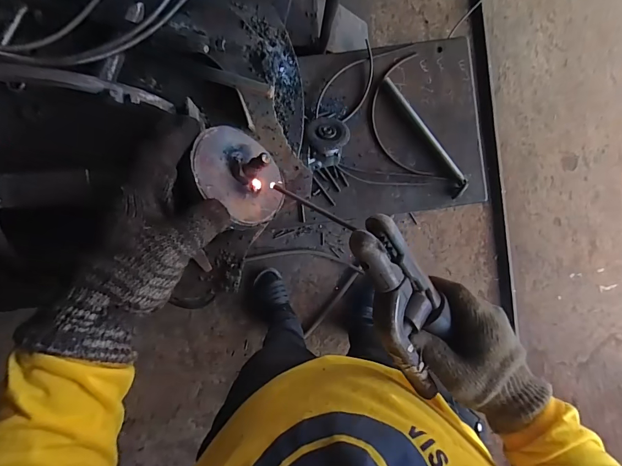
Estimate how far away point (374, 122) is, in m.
0.71
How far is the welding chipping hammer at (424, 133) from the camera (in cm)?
70.8
